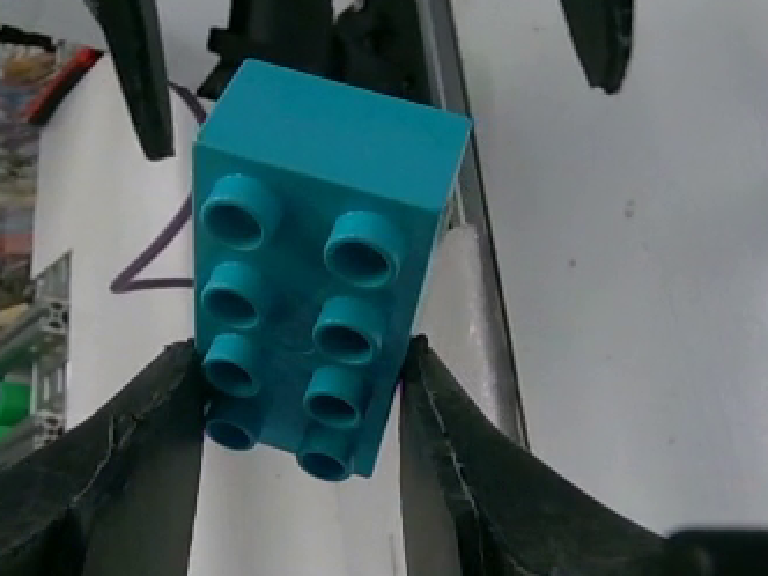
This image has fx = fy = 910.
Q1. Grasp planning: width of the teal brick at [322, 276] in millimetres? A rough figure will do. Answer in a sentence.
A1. It measures about 31 mm.

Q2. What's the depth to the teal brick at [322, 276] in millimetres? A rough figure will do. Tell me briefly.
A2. Somewhere near 118 mm.

